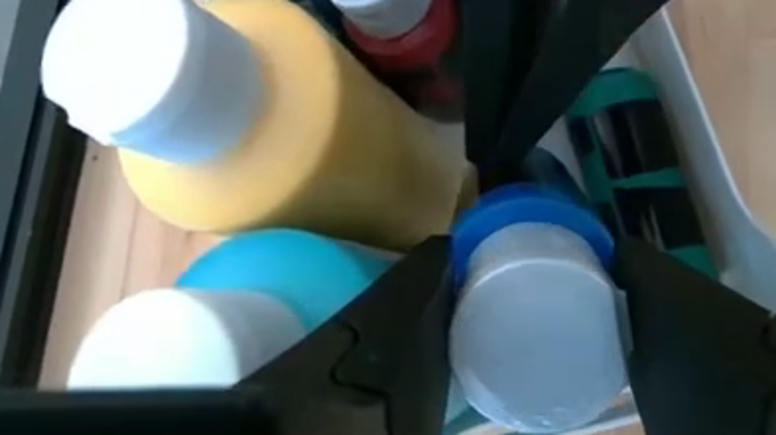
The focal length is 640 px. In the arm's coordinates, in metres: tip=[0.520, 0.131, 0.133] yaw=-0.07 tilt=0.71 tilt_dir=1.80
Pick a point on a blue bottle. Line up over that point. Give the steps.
Blue bottle: at (530, 315)
Going straight down, the gripper lands at: (536, 270)
Gap right in the image: about 0.002 m
Gap up in the image: about -0.010 m
Image right, in the arm's axes = (cos(yaw), sin(yaw)) = (cos(-0.07), sin(-0.07)) = (0.998, -0.070)
Image up, in the arm's axes = (-sin(yaw), cos(yaw)) = (0.070, 0.998)
Move = gap right * image right + gap up * image up = 0.002 * (0.998, -0.070) + (-0.010) * (0.070, 0.998) = (0.001, -0.010) m
Goal = tip + move = (0.520, 0.131) + (0.001, -0.010) = (0.521, 0.121) m
Length of the move = sqrt(0.001^2 + (-0.010)^2) = 0.010 m
Lined up already (within 0.02 m)? 0.010 < 0.02, so yes
